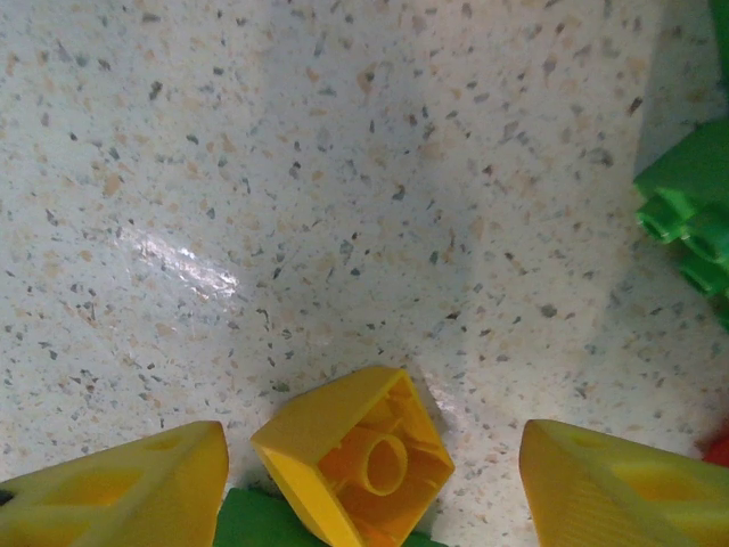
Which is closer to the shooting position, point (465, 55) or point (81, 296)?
point (465, 55)

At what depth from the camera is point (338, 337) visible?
113mm

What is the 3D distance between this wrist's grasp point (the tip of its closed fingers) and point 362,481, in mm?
10

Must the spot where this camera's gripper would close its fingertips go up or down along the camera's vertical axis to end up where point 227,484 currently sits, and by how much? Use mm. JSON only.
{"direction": "down", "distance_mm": 25}

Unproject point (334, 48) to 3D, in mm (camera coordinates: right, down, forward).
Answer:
(-7, -49, 94)

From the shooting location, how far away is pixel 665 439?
0.12 m

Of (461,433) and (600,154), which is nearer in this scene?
(600,154)

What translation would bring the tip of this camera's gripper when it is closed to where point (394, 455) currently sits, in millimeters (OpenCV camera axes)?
(5, 6, 10)

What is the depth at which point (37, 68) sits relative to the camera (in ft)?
0.32

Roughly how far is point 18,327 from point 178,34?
0.284ft

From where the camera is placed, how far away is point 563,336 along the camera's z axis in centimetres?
10.9

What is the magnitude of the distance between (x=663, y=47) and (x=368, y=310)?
3.30 inches

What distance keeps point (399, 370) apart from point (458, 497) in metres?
0.05

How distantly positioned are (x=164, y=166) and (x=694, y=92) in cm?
11.6

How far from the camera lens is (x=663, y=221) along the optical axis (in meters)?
0.09

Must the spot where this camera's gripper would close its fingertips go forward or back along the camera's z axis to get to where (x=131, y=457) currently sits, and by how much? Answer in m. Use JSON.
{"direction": "back", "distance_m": 0.020}

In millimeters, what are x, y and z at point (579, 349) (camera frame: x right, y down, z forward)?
(53, 18, 110)

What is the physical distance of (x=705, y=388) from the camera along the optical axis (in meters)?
0.11

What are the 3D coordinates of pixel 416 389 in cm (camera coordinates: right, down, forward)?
(1.2, 2.6, 10.6)

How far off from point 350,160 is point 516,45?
0.04 meters

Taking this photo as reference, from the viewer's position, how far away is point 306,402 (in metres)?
0.11

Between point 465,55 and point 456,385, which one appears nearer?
point 465,55

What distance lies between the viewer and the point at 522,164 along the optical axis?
0.322 feet

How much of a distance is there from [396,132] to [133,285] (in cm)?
7.5

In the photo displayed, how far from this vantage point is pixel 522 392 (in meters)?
0.11
